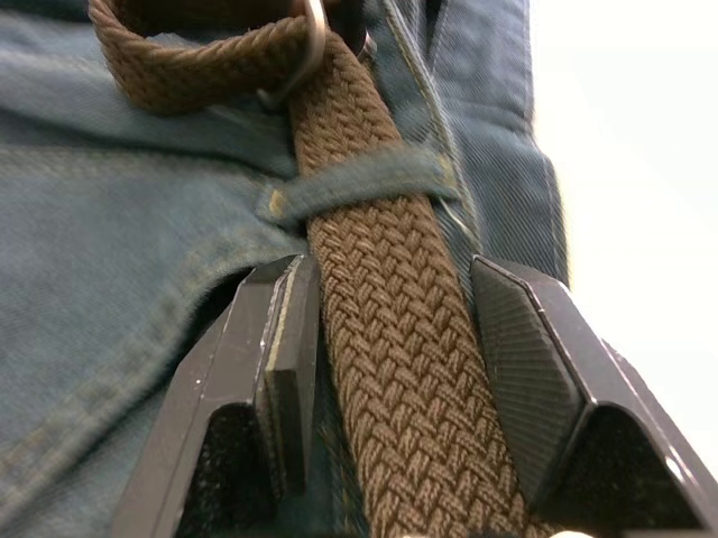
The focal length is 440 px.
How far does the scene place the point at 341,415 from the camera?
0.08 m

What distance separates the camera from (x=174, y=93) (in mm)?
107

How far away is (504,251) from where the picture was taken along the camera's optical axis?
0.385ft

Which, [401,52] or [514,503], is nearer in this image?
[514,503]

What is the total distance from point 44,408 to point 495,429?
8.5 centimetres

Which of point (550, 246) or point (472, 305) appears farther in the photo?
point (550, 246)

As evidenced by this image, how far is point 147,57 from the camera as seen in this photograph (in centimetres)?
9.4

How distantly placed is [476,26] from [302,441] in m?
0.16

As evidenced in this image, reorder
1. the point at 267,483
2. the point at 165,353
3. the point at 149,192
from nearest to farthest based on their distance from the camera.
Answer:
the point at 267,483 → the point at 165,353 → the point at 149,192

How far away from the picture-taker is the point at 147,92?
0.349ft

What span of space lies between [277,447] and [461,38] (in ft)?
0.49

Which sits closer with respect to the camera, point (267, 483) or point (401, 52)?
point (267, 483)

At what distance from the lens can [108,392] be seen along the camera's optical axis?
0.09 meters

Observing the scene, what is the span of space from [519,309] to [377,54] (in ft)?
0.28

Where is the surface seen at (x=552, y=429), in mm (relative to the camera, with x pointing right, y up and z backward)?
(27, -22, -60)

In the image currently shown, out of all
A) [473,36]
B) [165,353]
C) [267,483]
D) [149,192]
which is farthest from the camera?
[473,36]

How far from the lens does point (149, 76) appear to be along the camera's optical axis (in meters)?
0.10

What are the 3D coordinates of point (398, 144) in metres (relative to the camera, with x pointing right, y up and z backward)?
(0.010, 0.029, -0.104)

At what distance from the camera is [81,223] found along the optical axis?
0.357 feet

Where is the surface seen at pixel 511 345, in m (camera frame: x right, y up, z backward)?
(0.026, -0.013, -0.074)

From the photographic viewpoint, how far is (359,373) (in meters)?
0.08
